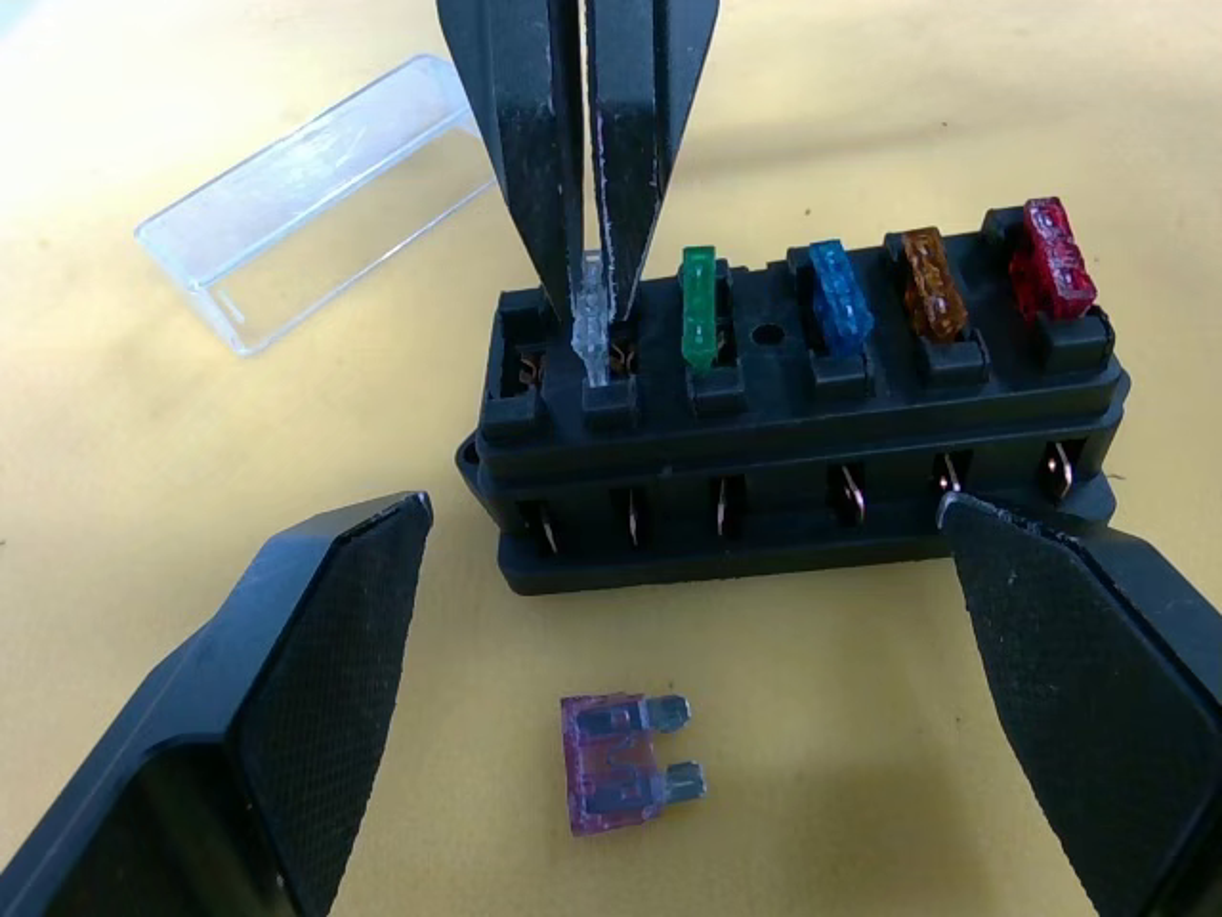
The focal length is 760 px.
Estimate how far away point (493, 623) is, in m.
0.127
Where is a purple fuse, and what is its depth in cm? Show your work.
Position in the image: (617, 784)
Opposite edges: (623, 694), (639, 821)
Apparent size = √((639 − 623)² + (821 − 694)²) = 128 px
Real size ≈ 1.7 cm
Depth = focal length × real size ÷ apparent size = 760 × 1.7 ÷ 128 = 10.1 cm
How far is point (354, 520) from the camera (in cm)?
8.3
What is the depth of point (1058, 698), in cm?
7.5
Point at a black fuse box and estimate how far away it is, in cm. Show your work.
Position in the image: (791, 457)
Opposite edges: (460, 468), (1113, 358)
Apparent size = √((1113 − 460)² + (468 − 358)²) = 662 px
Real size ≈ 9.6 cm
Depth = focal length × real size ÷ apparent size = 760 × 9.6 ÷ 662 = 11.0 cm
